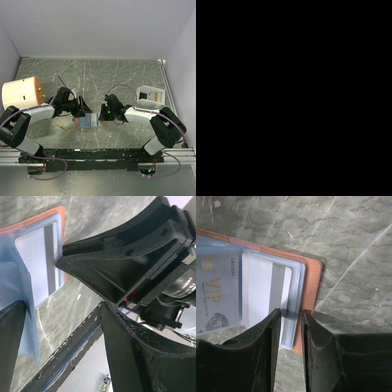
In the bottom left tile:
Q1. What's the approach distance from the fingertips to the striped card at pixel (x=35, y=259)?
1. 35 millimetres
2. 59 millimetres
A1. 2. 59 millimetres

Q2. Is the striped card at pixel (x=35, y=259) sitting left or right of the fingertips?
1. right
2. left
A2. 2. left

